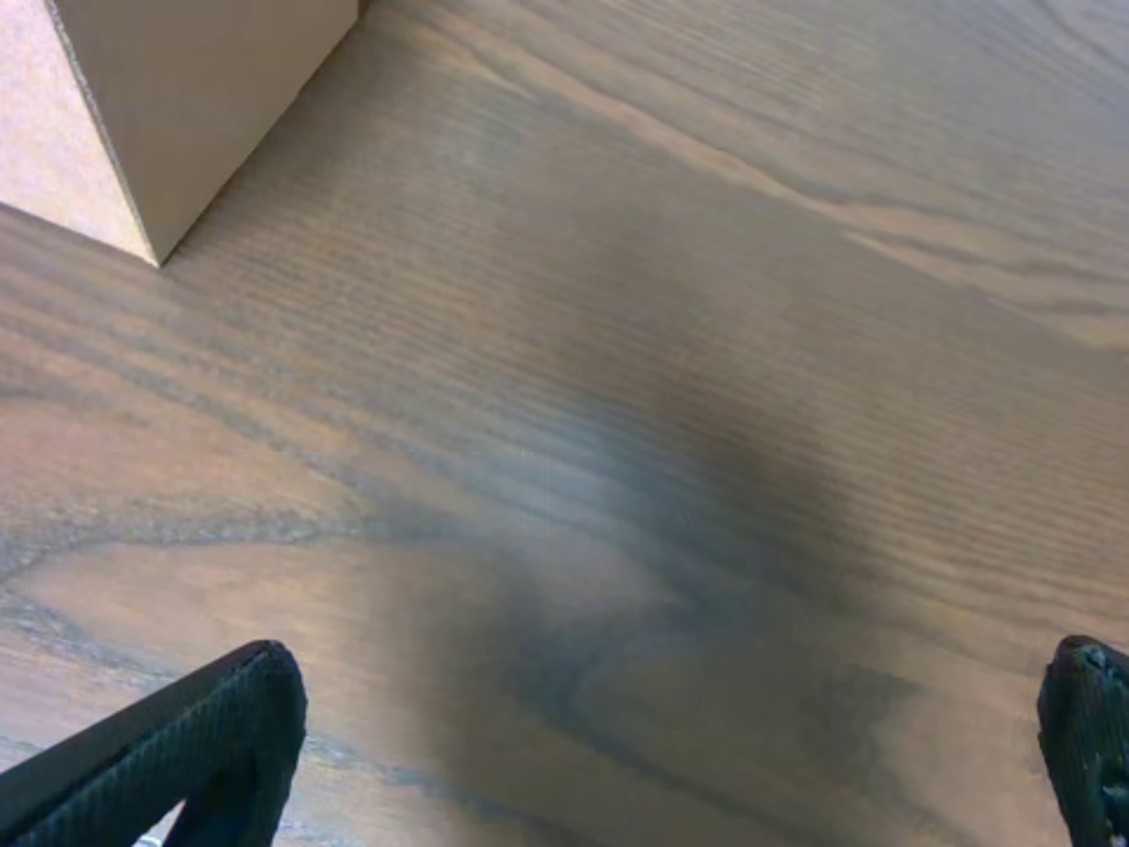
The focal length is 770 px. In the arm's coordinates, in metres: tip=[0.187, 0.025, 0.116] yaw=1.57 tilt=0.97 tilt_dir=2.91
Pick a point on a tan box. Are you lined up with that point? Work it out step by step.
Tan box: pixel (102, 102)
Going straight down, the gripper lands at: (509, 773)
Gap right in the image ≈ -0.121 m
Gap up in the image ≈ 0.136 m
Image right, in the arm's axes = (cos(yaw), sin(yaw)) = (cos(1.57), sin(1.57)) = (0.001, 1.000)
Image up, in the arm's axes = (-sin(yaw), cos(yaw)) = (-1.000, 0.001)
Move = gap right · image right + gap up · image up = -0.121 · (0.001, 1.000) + 0.136 · (-1.000, 0.001) = (-0.136, -0.121) m
Goal = tip + move = (0.187, 0.025) + (-0.136, -0.121) = (0.051, -0.096) m
Distance to move = √((-0.136)² + (-0.121)²) = 0.182 m
Lined up (within 0.02 m)? 0.182 ≥ 0.02, so no
